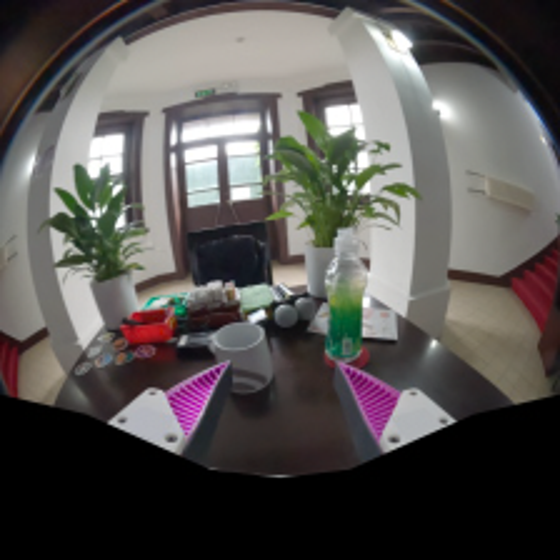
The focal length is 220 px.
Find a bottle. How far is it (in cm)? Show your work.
Position in the image: (346, 276)
Endpoints: (328, 295), (361, 295)
Apparent size = 361 - 328 = 33 px
Physical size ~ 4.5 cm
Depth = focal length * physical size / apparent size = 220 * 4.5 / 33 = 30.0 cm
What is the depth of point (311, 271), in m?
0.634
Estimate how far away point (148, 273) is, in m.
3.234
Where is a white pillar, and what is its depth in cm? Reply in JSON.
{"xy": [408, 261], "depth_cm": 109.3}
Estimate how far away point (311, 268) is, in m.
0.631
